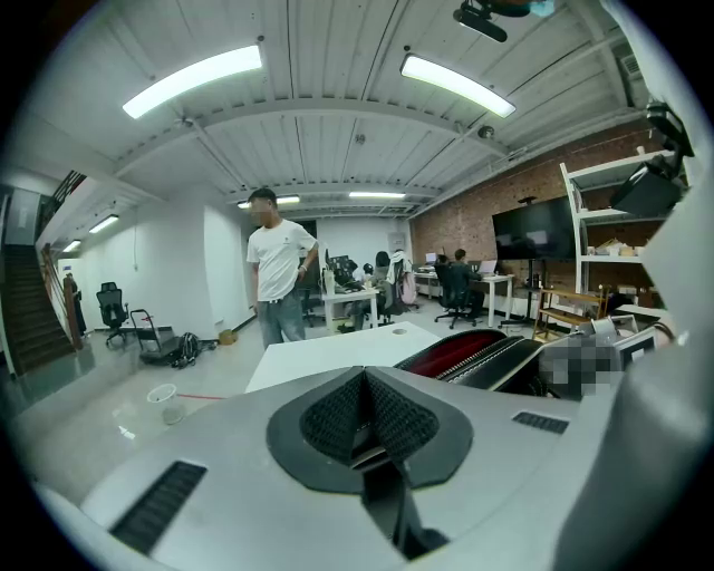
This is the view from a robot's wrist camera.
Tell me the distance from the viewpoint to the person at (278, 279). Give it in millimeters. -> 1175 millimeters
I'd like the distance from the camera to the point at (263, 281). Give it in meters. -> 1.17 meters
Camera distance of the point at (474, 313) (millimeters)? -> 2375 millimeters
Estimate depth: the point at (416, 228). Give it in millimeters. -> 4952 millimeters
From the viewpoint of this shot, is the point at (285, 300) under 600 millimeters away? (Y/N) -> N
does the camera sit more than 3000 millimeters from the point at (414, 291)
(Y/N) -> N
